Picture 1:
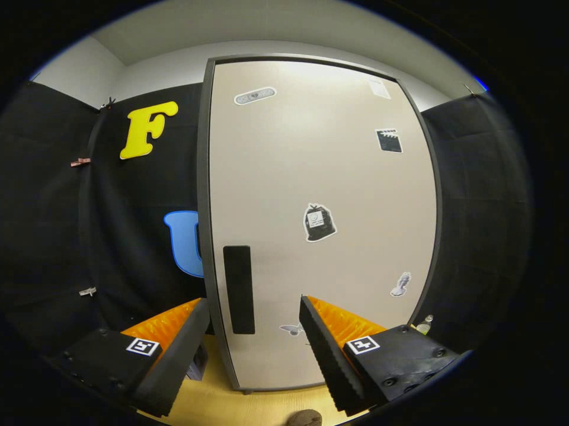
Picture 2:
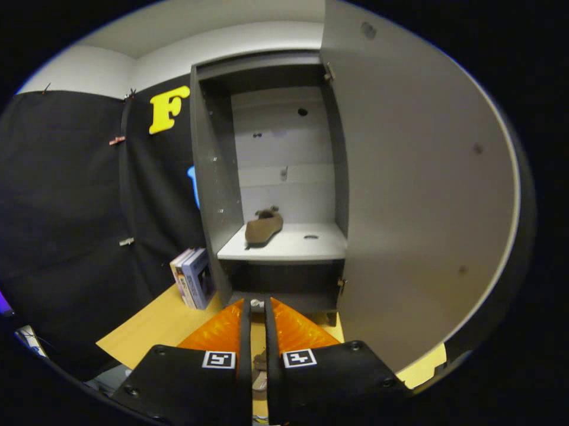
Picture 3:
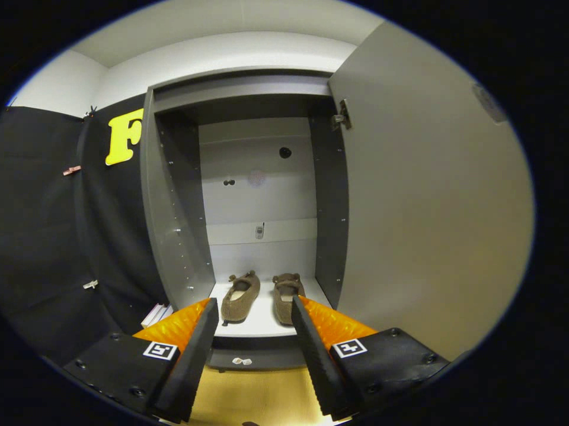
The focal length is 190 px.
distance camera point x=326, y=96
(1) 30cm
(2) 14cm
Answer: (1)
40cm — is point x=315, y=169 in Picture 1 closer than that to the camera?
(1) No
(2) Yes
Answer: (2)
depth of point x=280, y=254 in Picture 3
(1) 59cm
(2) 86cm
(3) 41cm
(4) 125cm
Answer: (1)
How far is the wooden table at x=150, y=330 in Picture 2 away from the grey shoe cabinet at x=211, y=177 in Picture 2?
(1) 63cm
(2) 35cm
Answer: (1)
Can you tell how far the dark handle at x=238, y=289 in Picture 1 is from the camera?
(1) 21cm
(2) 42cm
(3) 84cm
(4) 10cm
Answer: (1)
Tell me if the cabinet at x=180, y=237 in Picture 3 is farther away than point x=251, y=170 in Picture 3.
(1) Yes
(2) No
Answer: (2)
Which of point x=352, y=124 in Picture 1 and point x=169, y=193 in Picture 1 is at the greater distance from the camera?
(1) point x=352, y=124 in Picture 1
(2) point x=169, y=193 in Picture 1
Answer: (2)
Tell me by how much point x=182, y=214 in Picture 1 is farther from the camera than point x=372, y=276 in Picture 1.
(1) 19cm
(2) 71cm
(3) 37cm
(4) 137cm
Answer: (3)
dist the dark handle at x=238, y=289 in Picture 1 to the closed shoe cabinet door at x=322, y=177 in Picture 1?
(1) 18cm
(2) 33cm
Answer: (1)
